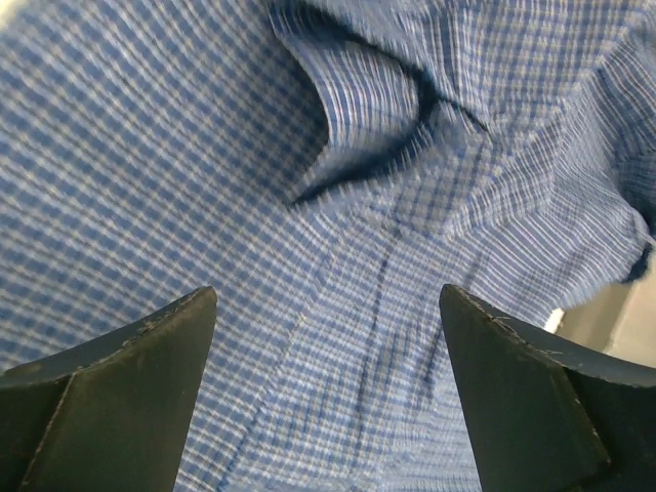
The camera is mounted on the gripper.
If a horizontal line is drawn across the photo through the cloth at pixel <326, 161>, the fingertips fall below it.
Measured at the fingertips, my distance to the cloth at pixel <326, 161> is 6.1 centimeters.
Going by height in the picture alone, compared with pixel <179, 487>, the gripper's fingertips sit higher.
